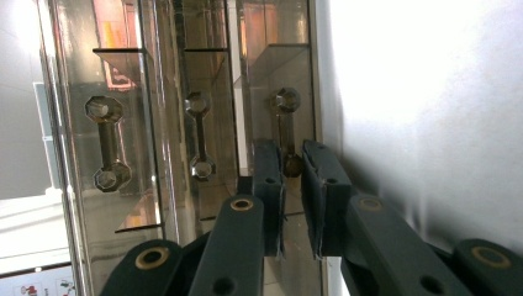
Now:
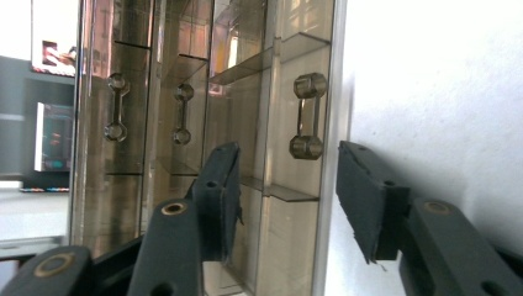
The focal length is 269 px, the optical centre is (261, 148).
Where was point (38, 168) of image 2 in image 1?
hidden
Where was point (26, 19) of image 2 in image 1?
hidden
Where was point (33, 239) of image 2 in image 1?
hidden
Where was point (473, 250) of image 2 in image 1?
on the gripper
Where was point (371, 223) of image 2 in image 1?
on the gripper
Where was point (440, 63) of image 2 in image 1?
out of view
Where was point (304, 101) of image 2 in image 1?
moved
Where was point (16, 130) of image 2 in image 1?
hidden
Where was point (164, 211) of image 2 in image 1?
on the gripper
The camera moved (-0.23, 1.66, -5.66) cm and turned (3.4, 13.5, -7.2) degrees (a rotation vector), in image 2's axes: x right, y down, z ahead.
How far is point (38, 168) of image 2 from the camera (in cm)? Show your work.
Same point in image 1: hidden, so can't triangulate
Estimated depth ≈ 156.0 cm
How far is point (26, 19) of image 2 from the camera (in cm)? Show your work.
Same point in image 1: hidden, so can't triangulate
Estimated depth ≈ 146.9 cm
